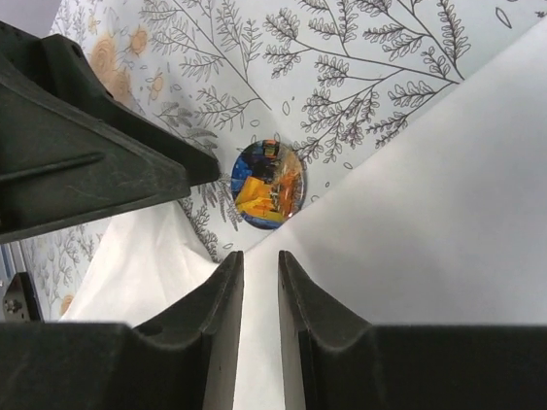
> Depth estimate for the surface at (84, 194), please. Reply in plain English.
Roughly 5.9 inches from the viewpoint.
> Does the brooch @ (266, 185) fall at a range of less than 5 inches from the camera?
no
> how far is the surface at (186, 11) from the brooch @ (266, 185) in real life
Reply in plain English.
Best guess: 5.4 inches.
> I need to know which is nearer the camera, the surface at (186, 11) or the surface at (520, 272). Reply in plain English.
Should be the surface at (520, 272).
